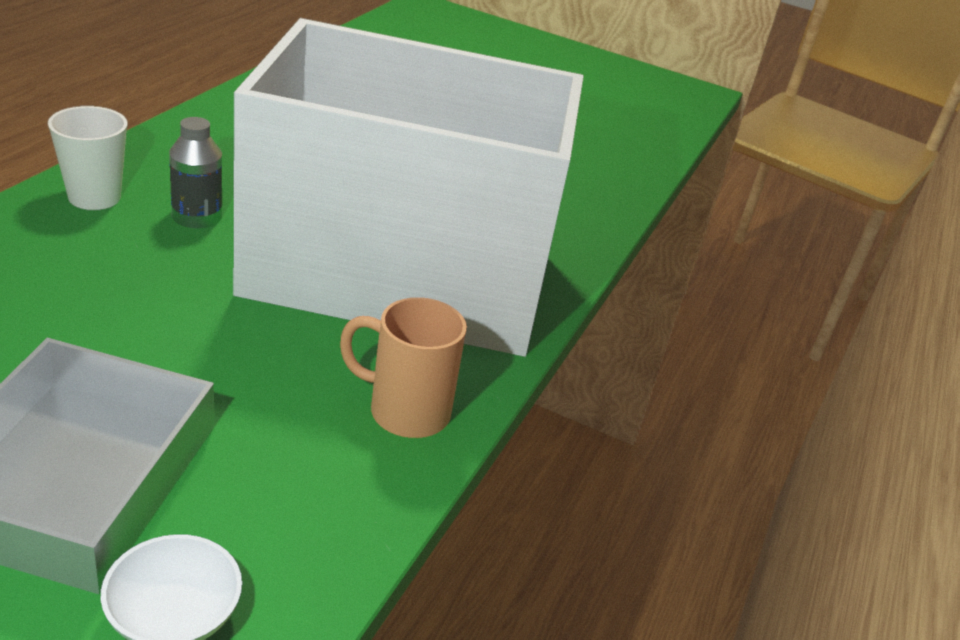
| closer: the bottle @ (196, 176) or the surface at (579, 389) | bottle @ (196, 176) |
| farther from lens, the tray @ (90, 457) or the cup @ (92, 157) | cup |
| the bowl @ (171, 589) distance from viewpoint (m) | 0.711 |
